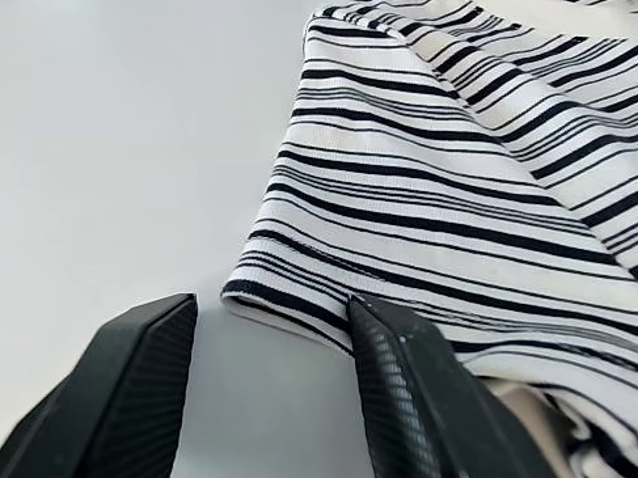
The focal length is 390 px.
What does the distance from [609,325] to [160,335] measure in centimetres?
9.9

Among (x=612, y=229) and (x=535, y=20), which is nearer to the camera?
(x=612, y=229)

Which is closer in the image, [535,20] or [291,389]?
[291,389]

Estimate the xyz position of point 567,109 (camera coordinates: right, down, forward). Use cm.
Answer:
(8.5, -4.4, 15.1)

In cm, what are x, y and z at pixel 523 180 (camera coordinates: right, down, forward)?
(5.9, -1.7, 12.5)

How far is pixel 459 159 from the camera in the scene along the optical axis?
131mm

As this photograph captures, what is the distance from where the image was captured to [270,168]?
13.0 cm

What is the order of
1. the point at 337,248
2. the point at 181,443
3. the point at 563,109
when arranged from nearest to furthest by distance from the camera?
the point at 181,443 < the point at 337,248 < the point at 563,109

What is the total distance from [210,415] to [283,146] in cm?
8.7

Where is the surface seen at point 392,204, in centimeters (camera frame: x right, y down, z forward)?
(2.1, -0.9, 11.8)

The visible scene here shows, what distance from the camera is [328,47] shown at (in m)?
0.174

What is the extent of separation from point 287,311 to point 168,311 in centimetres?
2.9

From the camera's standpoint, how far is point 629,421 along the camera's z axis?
0.075 metres

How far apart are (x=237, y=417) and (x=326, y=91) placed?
0.120 m

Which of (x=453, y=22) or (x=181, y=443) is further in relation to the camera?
(x=453, y=22)

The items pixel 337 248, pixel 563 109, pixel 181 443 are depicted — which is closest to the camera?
pixel 181 443

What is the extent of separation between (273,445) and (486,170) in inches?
3.92

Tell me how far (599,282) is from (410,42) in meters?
0.124

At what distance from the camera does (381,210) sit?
0.383ft

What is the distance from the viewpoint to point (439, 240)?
0.113 meters

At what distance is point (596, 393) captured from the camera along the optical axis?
3.11 inches

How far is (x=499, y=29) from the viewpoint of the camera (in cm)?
19.2

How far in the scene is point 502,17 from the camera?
19.8 cm
